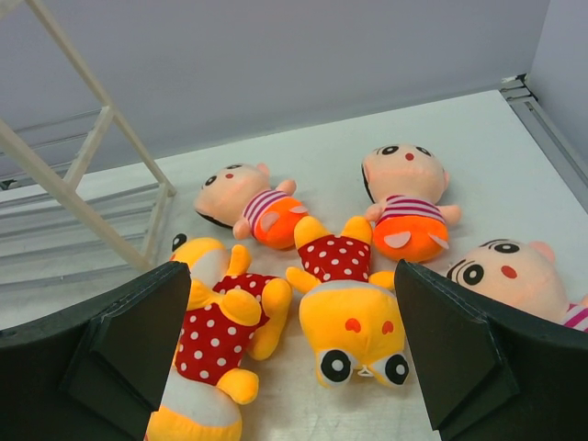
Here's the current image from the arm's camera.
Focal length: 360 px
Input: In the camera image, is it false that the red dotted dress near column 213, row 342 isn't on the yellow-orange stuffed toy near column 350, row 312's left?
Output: Yes.
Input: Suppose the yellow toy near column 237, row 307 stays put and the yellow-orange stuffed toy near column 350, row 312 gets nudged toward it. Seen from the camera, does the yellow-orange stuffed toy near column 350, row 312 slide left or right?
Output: Left.
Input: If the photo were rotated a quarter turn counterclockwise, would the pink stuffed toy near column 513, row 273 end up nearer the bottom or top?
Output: Top.
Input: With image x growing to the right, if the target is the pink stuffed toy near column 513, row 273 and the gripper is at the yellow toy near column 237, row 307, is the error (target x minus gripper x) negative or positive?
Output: Positive.
